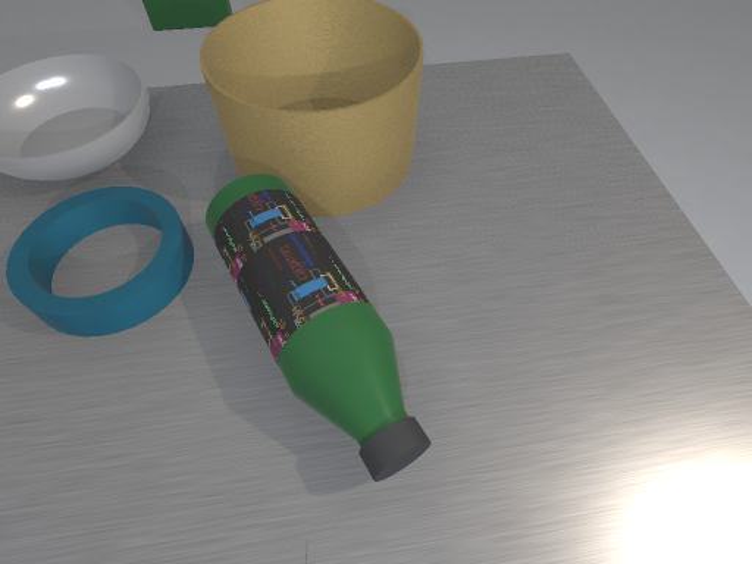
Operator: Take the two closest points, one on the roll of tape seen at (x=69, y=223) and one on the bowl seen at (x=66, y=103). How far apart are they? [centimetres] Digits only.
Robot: 2.2
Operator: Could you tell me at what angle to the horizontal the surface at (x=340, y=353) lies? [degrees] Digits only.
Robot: 25
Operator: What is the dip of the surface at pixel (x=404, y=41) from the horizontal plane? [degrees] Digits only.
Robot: 89
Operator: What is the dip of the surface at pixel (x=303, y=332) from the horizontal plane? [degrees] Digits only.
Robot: 27
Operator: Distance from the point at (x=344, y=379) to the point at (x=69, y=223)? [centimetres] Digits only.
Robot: 22.2
